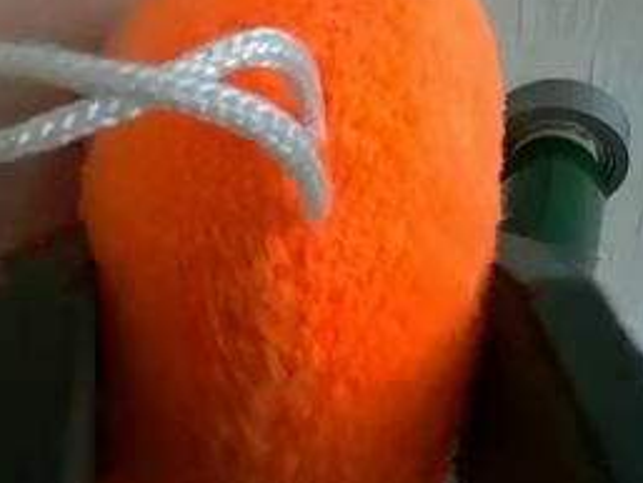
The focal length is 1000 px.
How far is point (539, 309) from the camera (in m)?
0.076
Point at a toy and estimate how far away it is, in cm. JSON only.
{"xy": [288, 356], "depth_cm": 7.3}
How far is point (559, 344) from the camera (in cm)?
7.3
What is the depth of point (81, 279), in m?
0.080
